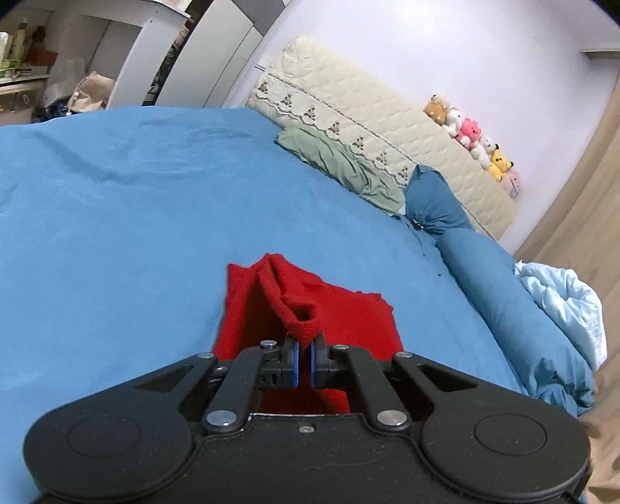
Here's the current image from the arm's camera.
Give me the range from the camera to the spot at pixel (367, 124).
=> 1.36 m
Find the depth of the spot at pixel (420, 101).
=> 1.34 m
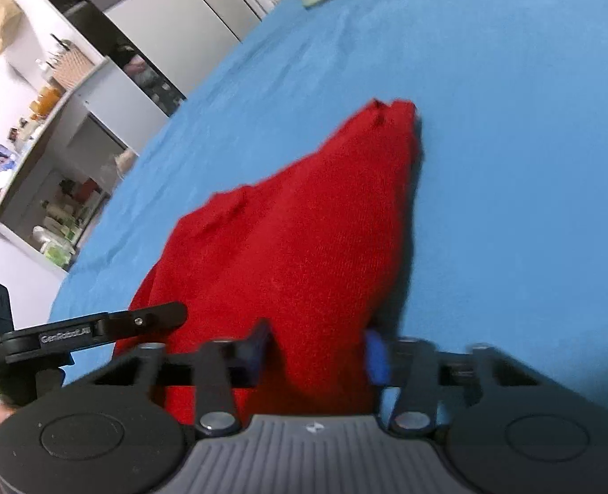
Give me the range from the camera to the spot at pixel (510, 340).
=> 0.11 m
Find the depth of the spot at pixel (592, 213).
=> 0.12 m
